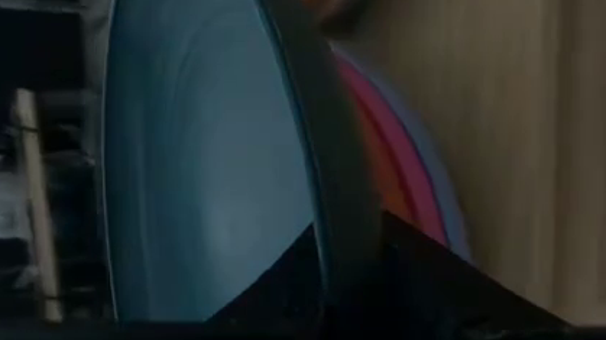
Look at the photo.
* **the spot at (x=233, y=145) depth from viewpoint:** 6 in
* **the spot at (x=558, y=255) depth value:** 7 in
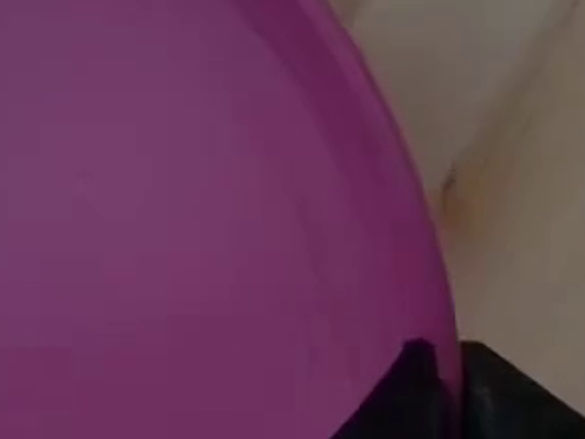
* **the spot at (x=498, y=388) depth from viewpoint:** 3 in
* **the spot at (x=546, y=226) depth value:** 7 in
